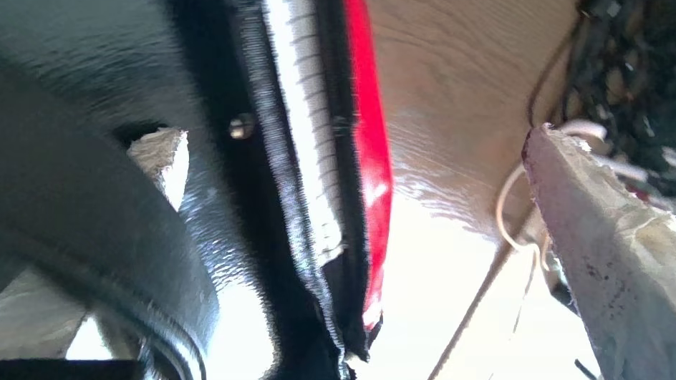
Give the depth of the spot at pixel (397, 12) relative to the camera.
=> 34.2 cm.
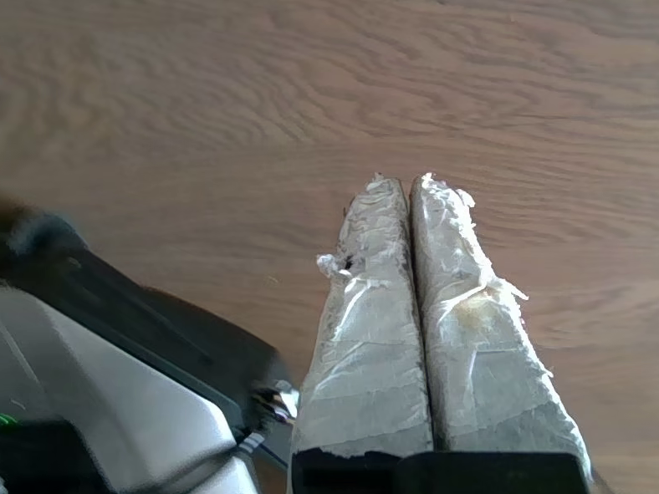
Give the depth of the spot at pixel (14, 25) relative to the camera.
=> 53.9 cm.
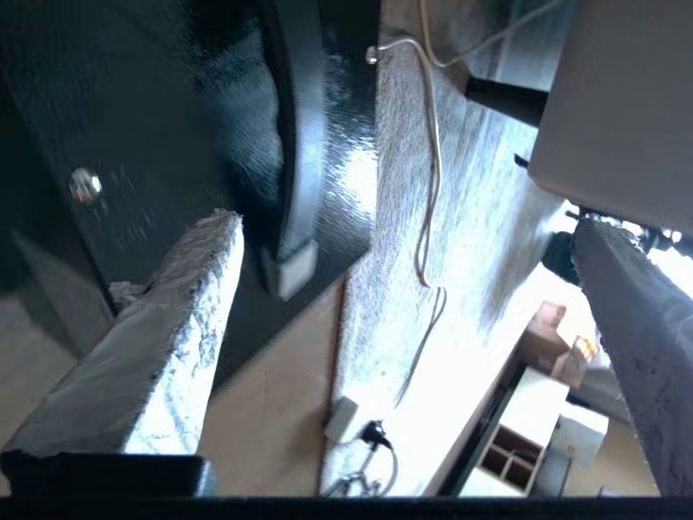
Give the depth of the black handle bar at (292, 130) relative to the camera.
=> 18.1 cm.
